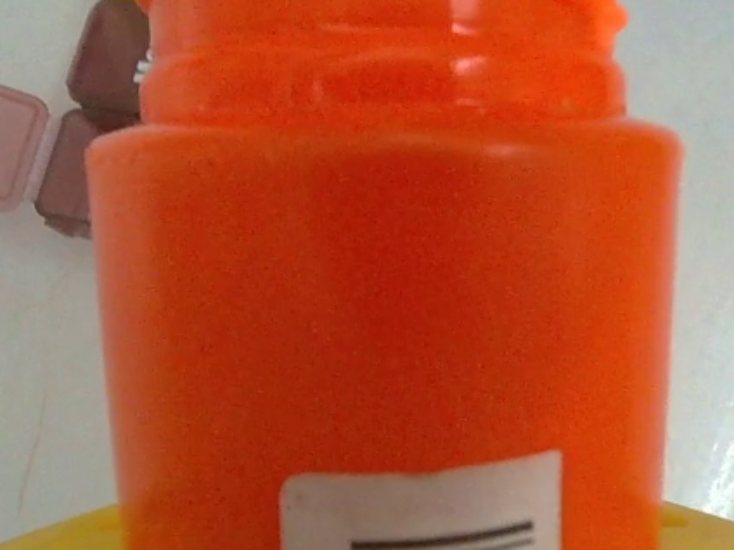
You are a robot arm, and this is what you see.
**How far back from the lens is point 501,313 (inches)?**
Depth: 2.0 in.

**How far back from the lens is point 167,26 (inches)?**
Depth: 2.4 in.

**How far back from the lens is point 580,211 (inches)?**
Depth: 2.1 in.

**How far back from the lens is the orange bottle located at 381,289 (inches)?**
Depth: 2.0 in.

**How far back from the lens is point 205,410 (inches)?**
Depth: 2.2 in.

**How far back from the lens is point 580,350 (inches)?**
Depth: 2.1 in.

